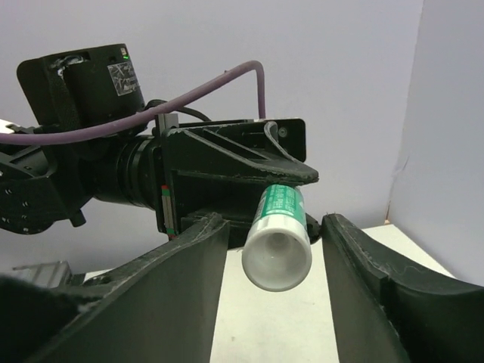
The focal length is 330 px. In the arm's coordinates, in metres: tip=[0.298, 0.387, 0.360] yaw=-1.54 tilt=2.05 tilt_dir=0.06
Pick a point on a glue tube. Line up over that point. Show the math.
Glue tube: pixel (277, 252)
Going straight down, the gripper lands at: (273, 221)
Offset right in the picture: about 0.001 m
Offset up in the picture: about -0.050 m
Picture right, in the arm's axes = (cos(yaw), sin(yaw)) = (cos(-1.54), sin(-1.54)) = (0.031, -1.000)
Picture up, in the arm's axes = (-sin(yaw), cos(yaw)) = (1.000, 0.031)
Move = offset right * picture right + offset up * picture up = 0.001 * (0.031, -1.000) + (-0.050) * (1.000, 0.031) = (-0.050, -0.003) m
New position = tip + move = (0.298, 0.387) + (-0.050, -0.003) = (0.248, 0.384) m
Distance to move = sqrt((-0.050)^2 + (-0.003)^2) = 0.050 m
Lined up to begin with (within 0.02 m)? 0.050 >= 0.02, so no
